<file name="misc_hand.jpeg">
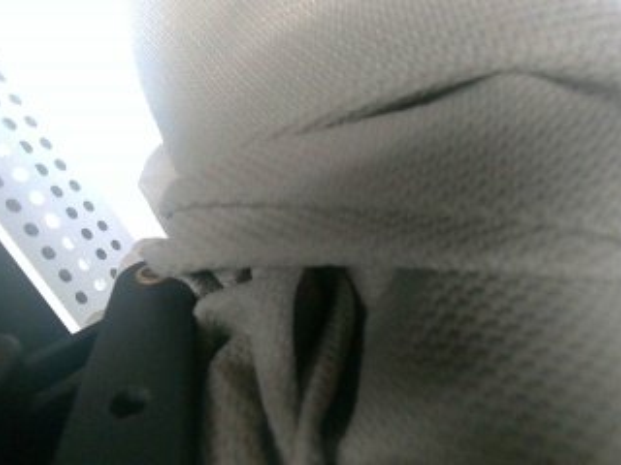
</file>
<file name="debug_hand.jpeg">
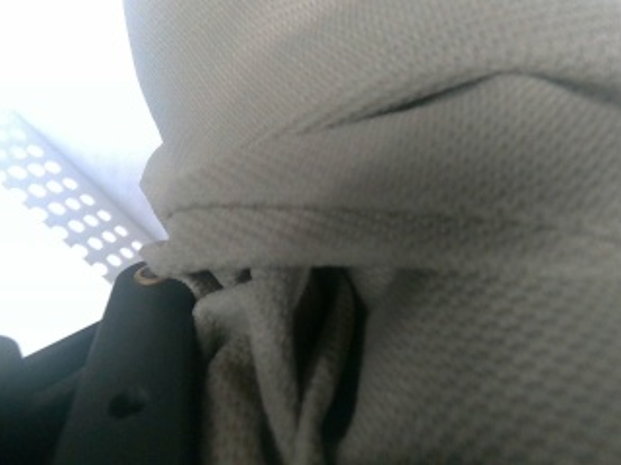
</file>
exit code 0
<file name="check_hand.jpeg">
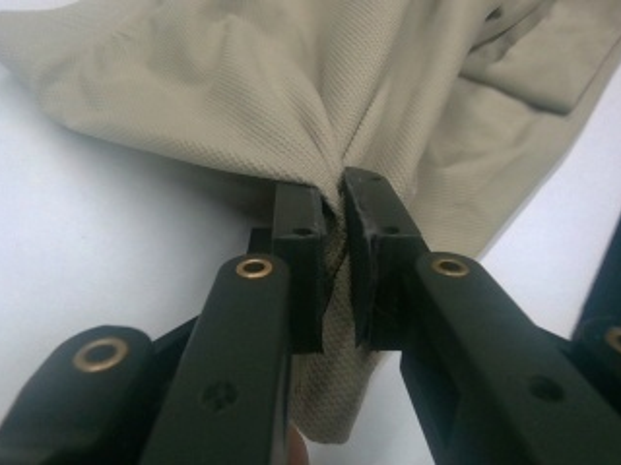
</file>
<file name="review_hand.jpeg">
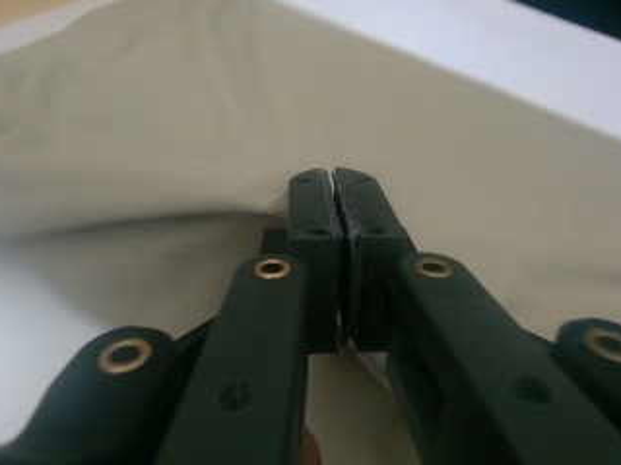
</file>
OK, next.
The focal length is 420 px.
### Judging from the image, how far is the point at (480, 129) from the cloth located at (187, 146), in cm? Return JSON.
{"estimate_cm": 17.2}

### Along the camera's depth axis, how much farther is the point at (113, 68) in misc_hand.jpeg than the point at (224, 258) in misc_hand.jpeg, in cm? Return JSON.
{"estimate_cm": 18.7}

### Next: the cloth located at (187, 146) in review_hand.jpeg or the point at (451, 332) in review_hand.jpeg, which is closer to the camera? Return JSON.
{"estimate": "point at (451, 332) in review_hand.jpeg"}

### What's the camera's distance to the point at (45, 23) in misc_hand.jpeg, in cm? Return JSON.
{"estimate_cm": 25.1}

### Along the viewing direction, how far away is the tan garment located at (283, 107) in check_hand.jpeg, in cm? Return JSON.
{"estimate_cm": 11.4}

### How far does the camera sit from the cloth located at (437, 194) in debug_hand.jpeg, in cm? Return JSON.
{"estimate_cm": 5.6}

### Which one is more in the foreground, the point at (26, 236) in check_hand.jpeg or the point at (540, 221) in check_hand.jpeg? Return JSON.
{"estimate": "point at (26, 236) in check_hand.jpeg"}

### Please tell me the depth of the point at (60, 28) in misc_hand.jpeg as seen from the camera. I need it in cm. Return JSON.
{"estimate_cm": 25.1}

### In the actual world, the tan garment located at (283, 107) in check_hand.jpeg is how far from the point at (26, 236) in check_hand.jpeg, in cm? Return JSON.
{"estimate_cm": 8.3}

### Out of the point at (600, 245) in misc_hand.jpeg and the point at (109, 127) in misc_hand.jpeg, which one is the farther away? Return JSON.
{"estimate": "point at (109, 127) in misc_hand.jpeg"}

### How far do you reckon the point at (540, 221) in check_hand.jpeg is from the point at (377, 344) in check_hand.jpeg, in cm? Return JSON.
{"estimate_cm": 10.8}

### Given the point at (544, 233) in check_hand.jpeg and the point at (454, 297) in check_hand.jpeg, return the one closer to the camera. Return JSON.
{"estimate": "point at (454, 297) in check_hand.jpeg"}

